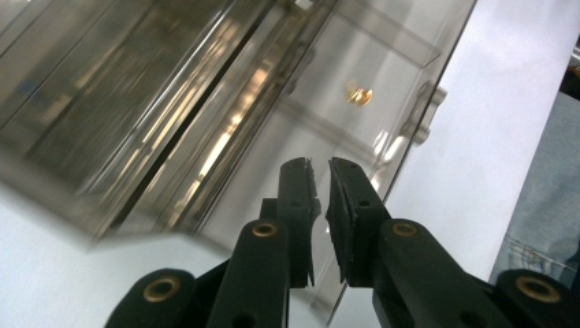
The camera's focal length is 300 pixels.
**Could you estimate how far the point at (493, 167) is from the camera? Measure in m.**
Roughly 0.21 meters.

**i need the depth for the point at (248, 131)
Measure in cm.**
Approximately 19 centimeters.

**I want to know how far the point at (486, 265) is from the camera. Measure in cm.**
Approximately 19 centimeters.

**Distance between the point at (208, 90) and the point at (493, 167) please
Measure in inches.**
Looks like 8 inches.

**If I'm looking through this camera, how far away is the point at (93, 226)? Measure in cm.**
Close to 17 centimeters.

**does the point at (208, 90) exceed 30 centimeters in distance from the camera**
No

